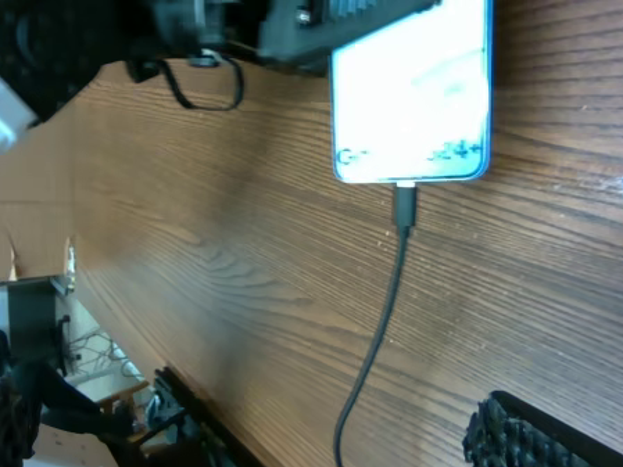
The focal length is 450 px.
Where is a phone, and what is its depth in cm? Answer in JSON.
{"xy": [412, 71], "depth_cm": 23.2}
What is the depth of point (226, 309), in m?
0.50
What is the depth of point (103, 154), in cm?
73.6
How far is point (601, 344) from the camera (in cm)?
23.4
